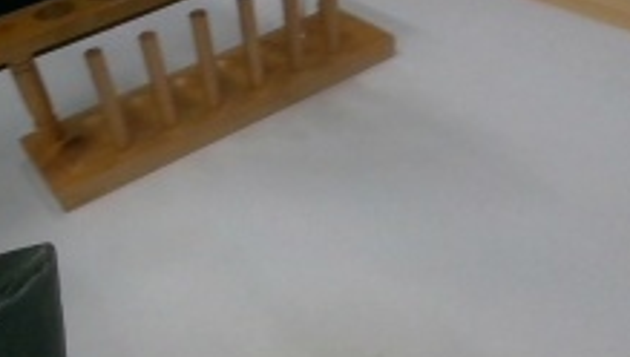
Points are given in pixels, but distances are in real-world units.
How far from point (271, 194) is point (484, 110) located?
0.455ft

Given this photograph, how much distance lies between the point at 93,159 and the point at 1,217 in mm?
59

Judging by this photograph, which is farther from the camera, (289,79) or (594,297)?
(289,79)

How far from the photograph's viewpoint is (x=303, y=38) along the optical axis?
431 mm

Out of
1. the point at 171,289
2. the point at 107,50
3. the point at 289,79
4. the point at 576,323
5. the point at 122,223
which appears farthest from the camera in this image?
the point at 107,50

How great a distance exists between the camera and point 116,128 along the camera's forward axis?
1.144 feet

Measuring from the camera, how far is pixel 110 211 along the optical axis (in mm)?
333

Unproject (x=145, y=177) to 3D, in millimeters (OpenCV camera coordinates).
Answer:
(-97, 0, 354)

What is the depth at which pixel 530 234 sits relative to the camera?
296mm

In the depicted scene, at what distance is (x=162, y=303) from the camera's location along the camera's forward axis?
0.279 meters

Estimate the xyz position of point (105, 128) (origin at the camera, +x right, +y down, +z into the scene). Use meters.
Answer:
(-0.125, -0.030, 0.372)

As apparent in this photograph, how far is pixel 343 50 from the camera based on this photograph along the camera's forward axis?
418mm

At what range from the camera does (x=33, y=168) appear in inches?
14.56

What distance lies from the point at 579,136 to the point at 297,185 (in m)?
0.157

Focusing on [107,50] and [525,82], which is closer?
[525,82]

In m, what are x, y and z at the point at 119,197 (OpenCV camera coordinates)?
(-0.108, 0.011, 0.342)

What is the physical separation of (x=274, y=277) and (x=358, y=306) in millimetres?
42

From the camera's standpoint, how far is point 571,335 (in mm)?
251

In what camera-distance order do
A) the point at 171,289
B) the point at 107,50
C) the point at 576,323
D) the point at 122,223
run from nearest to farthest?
the point at 576,323
the point at 171,289
the point at 122,223
the point at 107,50

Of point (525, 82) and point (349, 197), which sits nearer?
point (349, 197)

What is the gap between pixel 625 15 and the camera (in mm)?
492

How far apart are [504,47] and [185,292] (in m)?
0.277

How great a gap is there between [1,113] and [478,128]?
31.2 centimetres
